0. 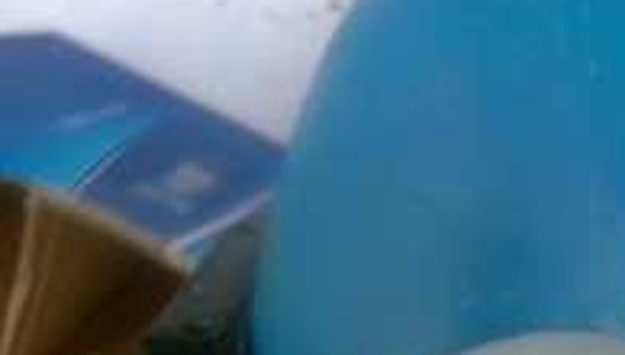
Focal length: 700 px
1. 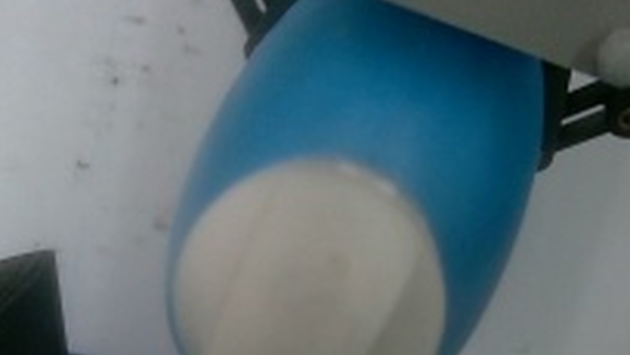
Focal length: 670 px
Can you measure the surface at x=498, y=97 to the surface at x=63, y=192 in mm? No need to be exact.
Looks like 280 mm.
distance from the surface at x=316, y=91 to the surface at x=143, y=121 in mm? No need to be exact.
Close to 249 mm.
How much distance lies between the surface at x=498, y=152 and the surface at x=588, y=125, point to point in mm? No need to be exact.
Close to 53 mm.
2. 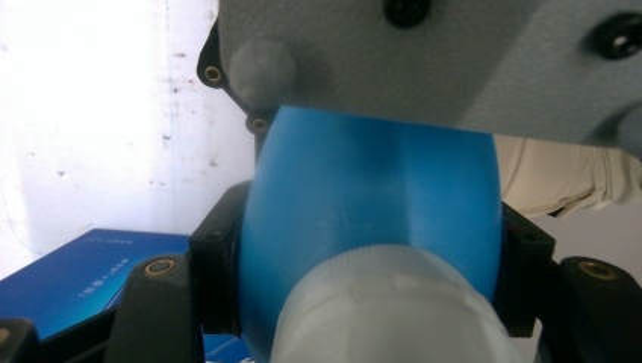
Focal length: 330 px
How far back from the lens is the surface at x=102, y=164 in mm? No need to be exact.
Looks like 319 mm.
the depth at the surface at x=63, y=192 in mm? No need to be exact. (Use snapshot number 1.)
Its depth is about 348 mm.
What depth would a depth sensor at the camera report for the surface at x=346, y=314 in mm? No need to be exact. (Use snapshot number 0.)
Approximately 74 mm.
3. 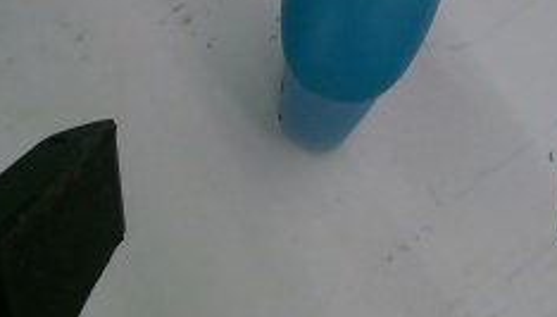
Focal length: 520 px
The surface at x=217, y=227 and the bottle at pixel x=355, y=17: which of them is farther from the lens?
The surface at x=217, y=227 is further away.
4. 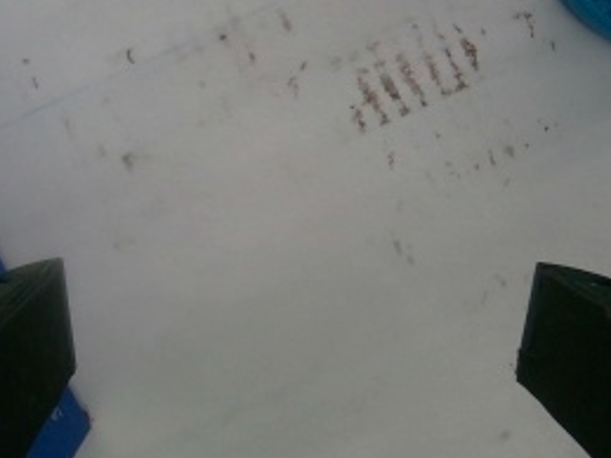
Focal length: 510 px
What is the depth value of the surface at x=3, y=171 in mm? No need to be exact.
237 mm, roughly.
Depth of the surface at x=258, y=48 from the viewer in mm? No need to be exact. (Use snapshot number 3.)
Roughly 330 mm from the viewpoint.
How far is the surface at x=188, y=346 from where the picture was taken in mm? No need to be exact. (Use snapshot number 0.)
78 mm from the camera.
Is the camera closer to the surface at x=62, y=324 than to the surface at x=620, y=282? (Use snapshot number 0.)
no
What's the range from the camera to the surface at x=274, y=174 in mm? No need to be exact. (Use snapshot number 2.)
Roughly 78 mm.
